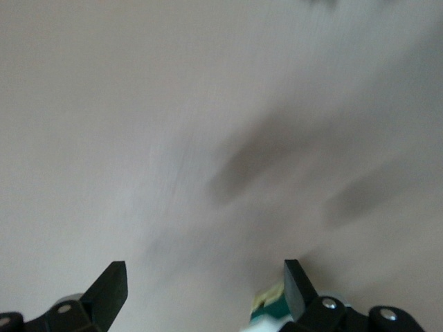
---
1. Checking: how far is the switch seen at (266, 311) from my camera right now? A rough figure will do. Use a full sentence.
In camera coordinates, the switch seen at (266, 311) has a depth of 19cm.
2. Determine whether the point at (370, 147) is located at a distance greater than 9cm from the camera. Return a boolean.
true
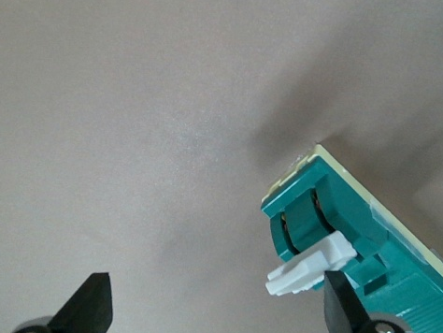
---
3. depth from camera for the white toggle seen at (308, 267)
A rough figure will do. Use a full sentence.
The z-distance from the camera to the white toggle seen at (308, 267) is 16cm.
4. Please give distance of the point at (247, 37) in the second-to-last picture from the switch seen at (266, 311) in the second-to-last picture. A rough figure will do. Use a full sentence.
The actual distance between the point at (247, 37) in the second-to-last picture and the switch seen at (266, 311) in the second-to-last picture is close to 18cm.
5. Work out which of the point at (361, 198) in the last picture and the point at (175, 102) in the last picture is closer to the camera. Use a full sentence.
Depth-wise, of the point at (361, 198) in the last picture and the point at (175, 102) in the last picture, the nearer is the point at (361, 198) in the last picture.
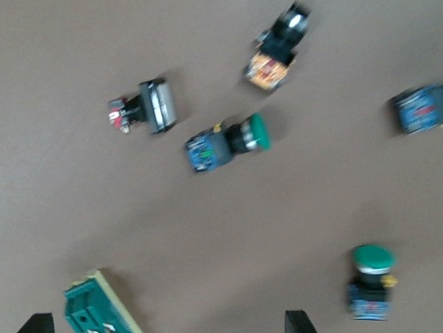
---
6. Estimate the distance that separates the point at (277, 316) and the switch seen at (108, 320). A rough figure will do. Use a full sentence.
A string stretched from the point at (277, 316) to the switch seen at (108, 320) would measure 20cm.
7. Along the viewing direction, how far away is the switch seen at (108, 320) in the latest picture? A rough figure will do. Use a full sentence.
The estimated depth of the switch seen at (108, 320) in the latest picture from the camera is 43cm.
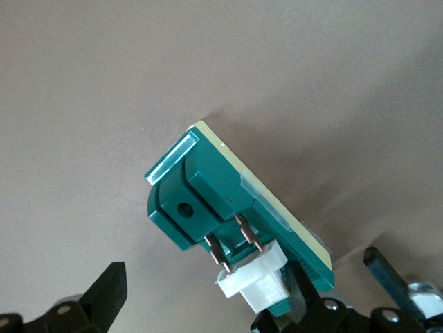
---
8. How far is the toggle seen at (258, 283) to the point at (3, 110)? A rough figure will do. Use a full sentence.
A straight line from the toggle seen at (258, 283) to the point at (3, 110) would be 21cm long.
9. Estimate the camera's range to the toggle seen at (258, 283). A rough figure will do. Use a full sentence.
The toggle seen at (258, 283) lies at roughly 14cm from the camera.
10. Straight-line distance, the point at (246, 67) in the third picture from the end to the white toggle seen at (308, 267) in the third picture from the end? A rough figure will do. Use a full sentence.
The distance separating the point at (246, 67) in the third picture from the end and the white toggle seen at (308, 267) in the third picture from the end is roughly 11cm.
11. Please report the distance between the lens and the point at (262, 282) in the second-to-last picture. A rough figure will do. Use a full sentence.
The z-distance from the camera to the point at (262, 282) in the second-to-last picture is 45cm.
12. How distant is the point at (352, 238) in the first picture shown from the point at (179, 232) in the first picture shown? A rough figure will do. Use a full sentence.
As the crow flies, the point at (179, 232) in the first picture shown to the point at (352, 238) in the first picture shown is 13cm.
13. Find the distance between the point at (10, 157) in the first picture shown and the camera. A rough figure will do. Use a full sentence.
From where the picture was taken, the point at (10, 157) in the first picture shown is about 24cm away.
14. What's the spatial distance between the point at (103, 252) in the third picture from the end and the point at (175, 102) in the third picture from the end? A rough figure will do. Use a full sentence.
The point at (103, 252) in the third picture from the end and the point at (175, 102) in the third picture from the end are 14cm apart.
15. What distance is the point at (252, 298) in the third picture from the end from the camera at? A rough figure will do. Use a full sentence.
The point at (252, 298) in the third picture from the end appears at a camera distance of 26cm.
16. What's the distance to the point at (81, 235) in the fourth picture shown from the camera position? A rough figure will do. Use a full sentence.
From the look of it, the point at (81, 235) in the fourth picture shown is 22cm from the camera.
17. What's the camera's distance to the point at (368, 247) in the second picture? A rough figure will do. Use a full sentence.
The scene depth at the point at (368, 247) in the second picture is 16cm.
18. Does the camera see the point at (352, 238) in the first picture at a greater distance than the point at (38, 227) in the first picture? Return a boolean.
false
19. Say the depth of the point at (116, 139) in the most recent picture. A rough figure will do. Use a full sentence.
The scene depth at the point at (116, 139) in the most recent picture is 18cm.
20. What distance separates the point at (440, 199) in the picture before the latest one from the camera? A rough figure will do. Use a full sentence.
Measured from the camera, the point at (440, 199) in the picture before the latest one is 41cm away.
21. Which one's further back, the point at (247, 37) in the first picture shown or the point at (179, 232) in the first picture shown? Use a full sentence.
Checking the point at (247, 37) in the first picture shown against the point at (179, 232) in the first picture shown, the farther from the camera turns out to be the point at (179, 232) in the first picture shown.
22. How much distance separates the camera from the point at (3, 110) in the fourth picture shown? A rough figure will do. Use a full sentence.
The distance between the camera and the point at (3, 110) in the fourth picture shown comes out to 19cm.
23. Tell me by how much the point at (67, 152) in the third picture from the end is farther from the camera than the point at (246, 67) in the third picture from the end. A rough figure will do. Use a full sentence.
The extra depth of the point at (67, 152) in the third picture from the end over the point at (246, 67) in the third picture from the end is 7cm.
